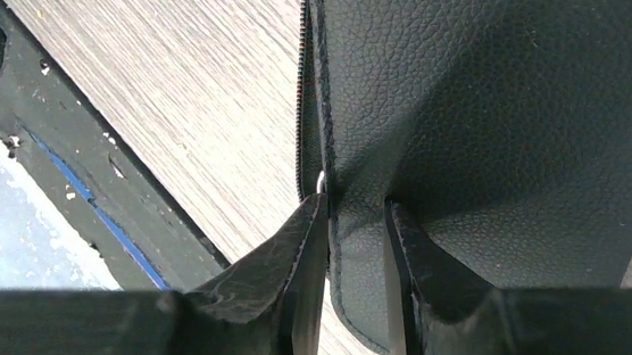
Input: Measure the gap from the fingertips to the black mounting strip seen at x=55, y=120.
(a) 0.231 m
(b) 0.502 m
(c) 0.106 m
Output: (a) 0.231 m
